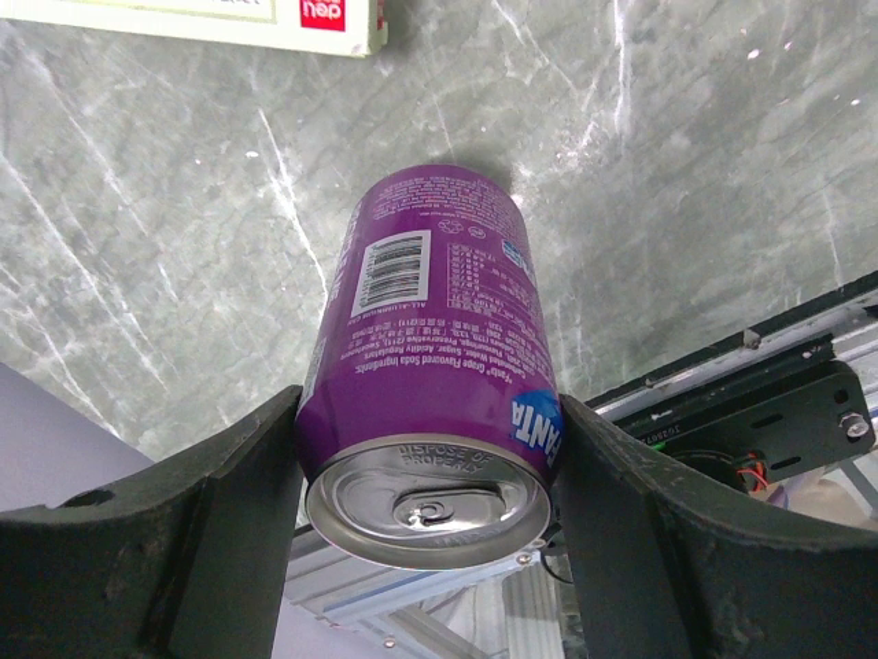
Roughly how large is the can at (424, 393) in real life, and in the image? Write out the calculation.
Physical span ~ 12.0 cm
Edge pixels: (397, 173), (447, 568)
Apparent span = sqrt((447 - 397)**2 + (568 - 173)**2) = 398 px
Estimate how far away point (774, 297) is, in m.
0.24
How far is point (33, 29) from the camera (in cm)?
18.1
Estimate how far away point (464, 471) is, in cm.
11.0
